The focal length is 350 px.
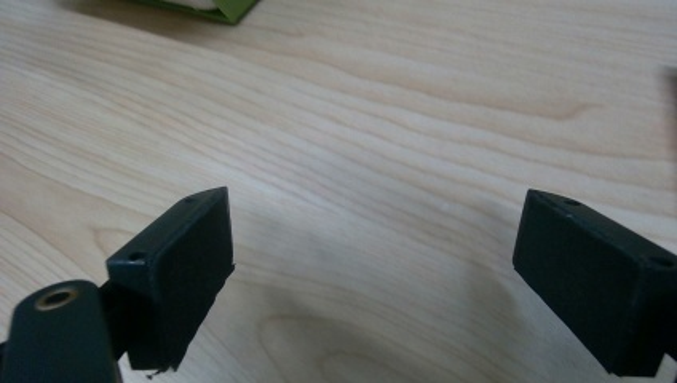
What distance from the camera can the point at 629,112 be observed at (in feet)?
0.44

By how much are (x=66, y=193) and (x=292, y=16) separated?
0.14 metres

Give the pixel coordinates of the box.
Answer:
(216, 7)

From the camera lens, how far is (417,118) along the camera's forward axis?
14.3 centimetres

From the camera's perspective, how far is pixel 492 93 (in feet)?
0.48

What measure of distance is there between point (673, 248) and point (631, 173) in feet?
0.09

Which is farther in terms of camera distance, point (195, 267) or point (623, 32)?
point (623, 32)

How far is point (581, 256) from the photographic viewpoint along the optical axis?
0.07 metres

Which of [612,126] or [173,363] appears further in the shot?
[612,126]

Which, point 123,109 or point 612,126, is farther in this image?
point 123,109

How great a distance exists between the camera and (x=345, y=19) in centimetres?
18.2

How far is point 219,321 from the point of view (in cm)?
10.9

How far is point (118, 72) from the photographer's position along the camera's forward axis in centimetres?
17.8

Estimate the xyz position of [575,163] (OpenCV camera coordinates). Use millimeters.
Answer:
(86, -10, 125)

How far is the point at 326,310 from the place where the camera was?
108 millimetres

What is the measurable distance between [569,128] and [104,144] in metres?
0.19

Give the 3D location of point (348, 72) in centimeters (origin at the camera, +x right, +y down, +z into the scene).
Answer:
(0.5, -5.5, 16.1)

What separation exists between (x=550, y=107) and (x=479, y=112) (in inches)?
1.10
